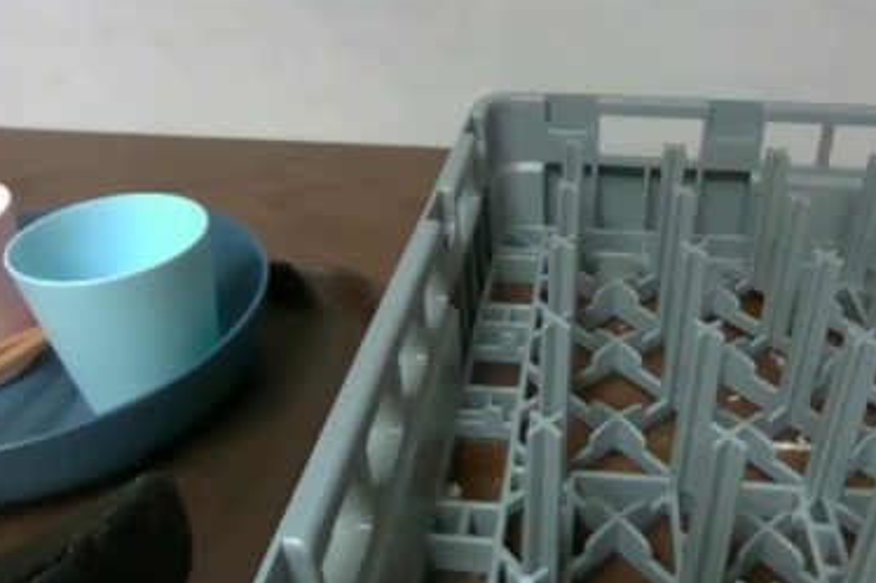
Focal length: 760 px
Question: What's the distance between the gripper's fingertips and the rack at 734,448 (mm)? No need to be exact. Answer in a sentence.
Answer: The fingertips are 141 millimeters from the rack at 734,448.

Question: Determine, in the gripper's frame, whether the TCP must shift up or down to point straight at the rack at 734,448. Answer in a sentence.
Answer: For pointing at the rack at 734,448, the required vertical shift in the gripper frame is down.

